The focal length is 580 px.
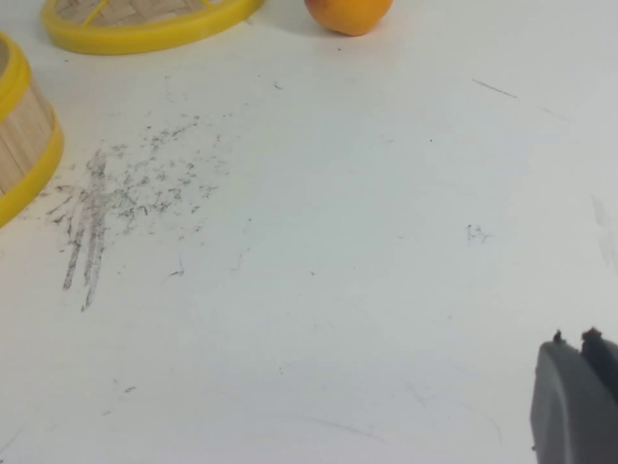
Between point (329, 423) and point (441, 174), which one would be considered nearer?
point (329, 423)

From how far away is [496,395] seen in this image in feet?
0.758

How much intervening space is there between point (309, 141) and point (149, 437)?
0.206 metres

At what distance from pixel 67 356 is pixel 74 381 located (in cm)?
1.2

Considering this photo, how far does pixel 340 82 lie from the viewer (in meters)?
0.423

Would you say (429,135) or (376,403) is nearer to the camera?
(376,403)

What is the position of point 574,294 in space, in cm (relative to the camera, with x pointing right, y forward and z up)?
(12.1, 26.1, -2.8)

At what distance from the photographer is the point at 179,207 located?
1.131 feet

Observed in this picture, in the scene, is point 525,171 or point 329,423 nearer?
point 329,423

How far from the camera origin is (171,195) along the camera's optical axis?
1.161 ft

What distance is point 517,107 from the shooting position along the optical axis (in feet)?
1.217

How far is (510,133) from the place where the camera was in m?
0.353

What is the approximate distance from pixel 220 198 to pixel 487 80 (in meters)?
0.202

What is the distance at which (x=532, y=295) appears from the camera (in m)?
0.263

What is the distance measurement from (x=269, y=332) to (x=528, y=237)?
0.447 ft

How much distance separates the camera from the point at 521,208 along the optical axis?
304 mm

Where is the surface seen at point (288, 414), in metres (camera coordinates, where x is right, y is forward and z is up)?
(-0.008, 0.238, -0.075)

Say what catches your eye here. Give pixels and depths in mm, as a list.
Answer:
- grey scratches (114, 193): 363 mm
